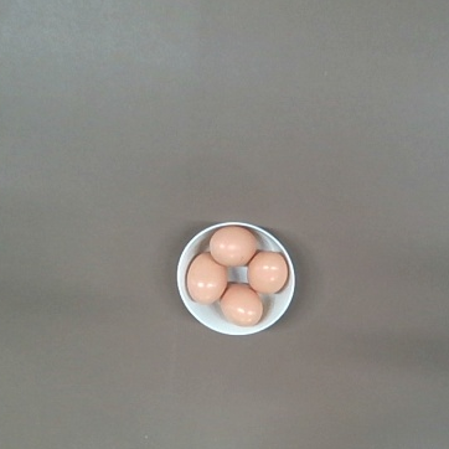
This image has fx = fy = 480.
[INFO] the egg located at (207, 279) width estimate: 1.7 inches
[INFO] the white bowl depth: 19.8 inches
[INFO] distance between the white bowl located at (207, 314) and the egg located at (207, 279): 1.7 inches
